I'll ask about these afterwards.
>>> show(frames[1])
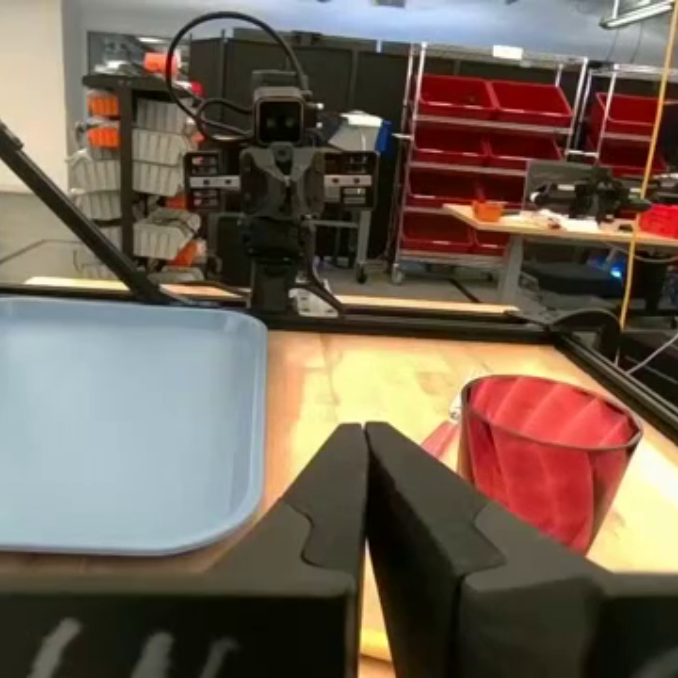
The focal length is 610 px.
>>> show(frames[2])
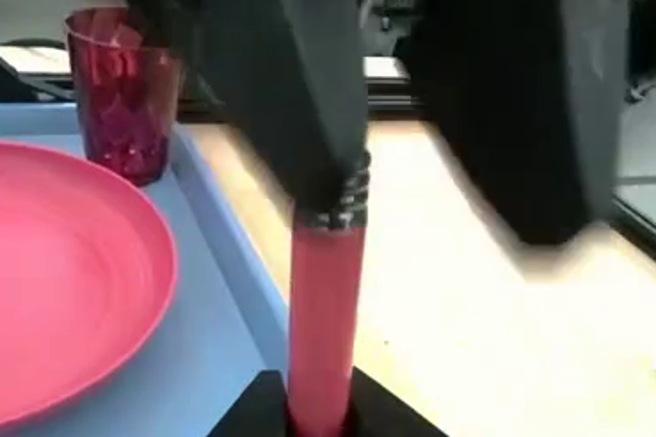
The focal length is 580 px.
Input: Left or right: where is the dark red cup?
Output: left
